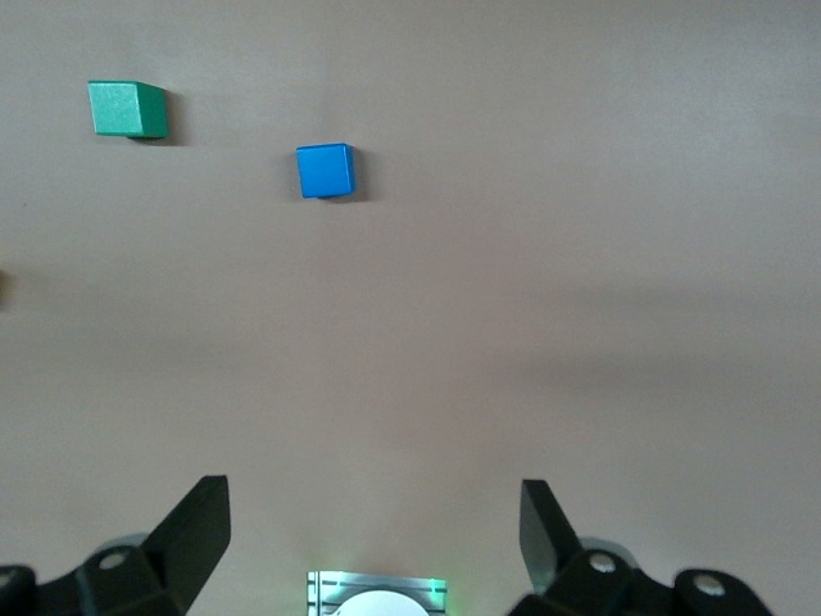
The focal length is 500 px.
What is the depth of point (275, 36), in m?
0.501
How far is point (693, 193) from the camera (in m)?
0.536
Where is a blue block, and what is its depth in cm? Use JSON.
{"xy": [326, 166], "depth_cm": 48.5}
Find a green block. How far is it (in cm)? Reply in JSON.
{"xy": [126, 108], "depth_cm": 47.5}
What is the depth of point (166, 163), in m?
0.539
